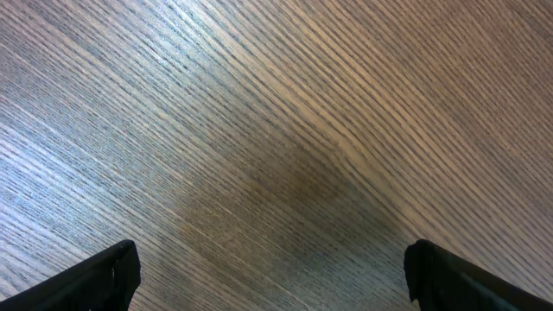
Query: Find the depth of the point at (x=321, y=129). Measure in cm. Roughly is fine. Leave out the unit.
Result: 12
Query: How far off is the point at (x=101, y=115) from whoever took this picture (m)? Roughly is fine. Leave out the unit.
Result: 0.11
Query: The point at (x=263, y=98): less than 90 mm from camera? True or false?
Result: False
